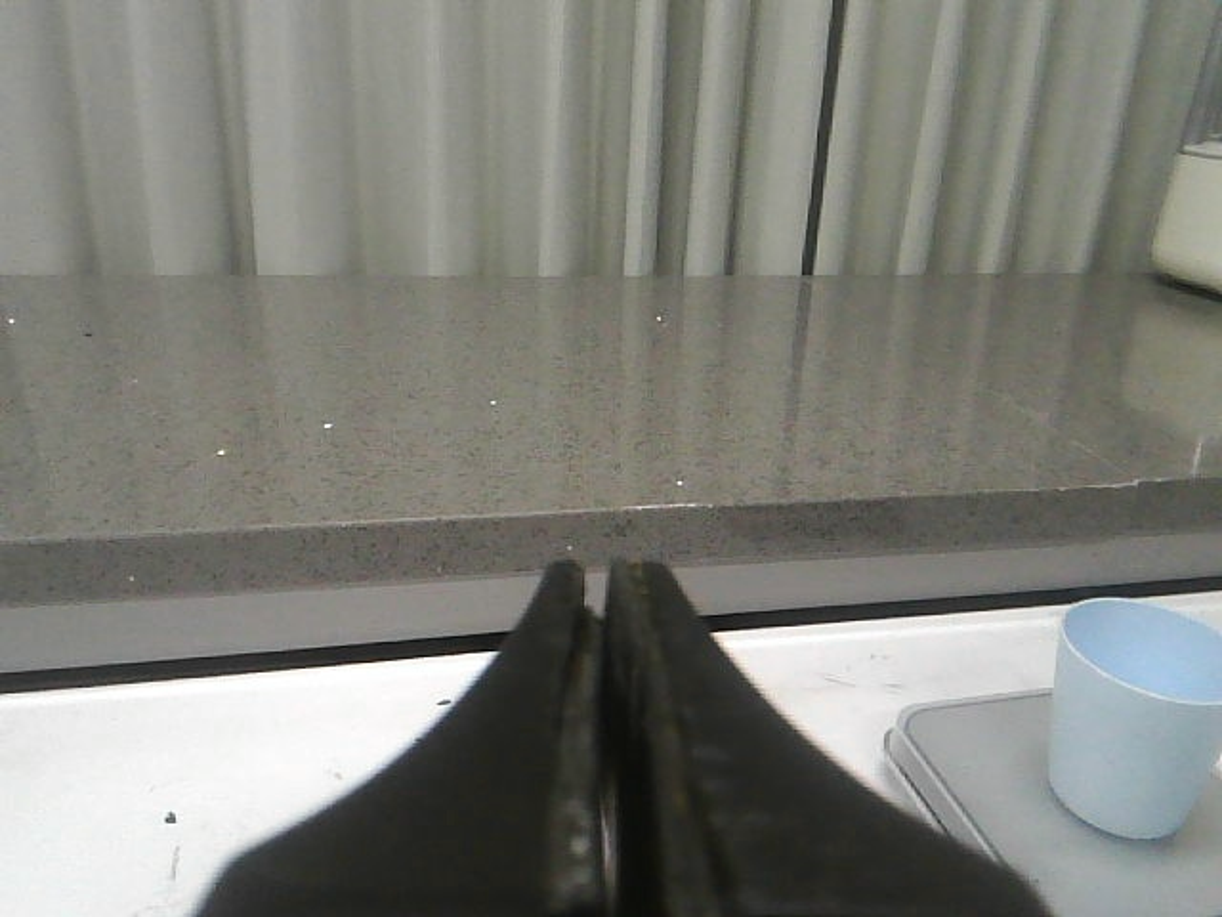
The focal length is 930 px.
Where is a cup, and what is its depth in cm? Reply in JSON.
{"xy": [1135, 744], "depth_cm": 38.6}
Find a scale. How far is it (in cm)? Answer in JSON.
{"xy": [969, 759], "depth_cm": 45.5}
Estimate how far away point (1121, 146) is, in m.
1.22
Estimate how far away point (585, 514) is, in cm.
56.1
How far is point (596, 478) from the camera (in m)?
0.60
